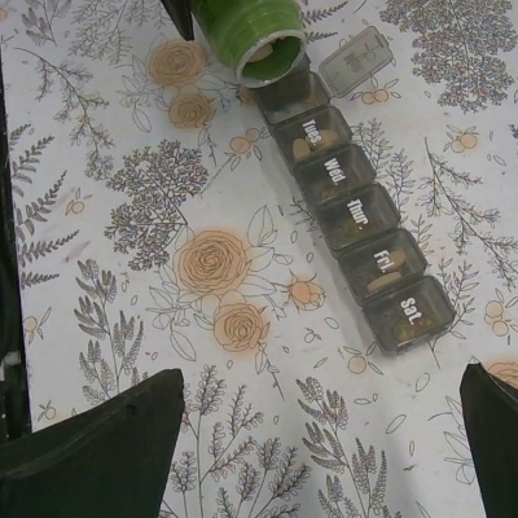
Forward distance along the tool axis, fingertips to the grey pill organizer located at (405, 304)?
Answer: Something like 8.0 centimetres.
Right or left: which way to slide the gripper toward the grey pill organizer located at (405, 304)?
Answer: Looks like right.
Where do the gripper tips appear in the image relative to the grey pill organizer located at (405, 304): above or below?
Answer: The gripper tips appear below the grey pill organizer located at (405, 304) in the image.
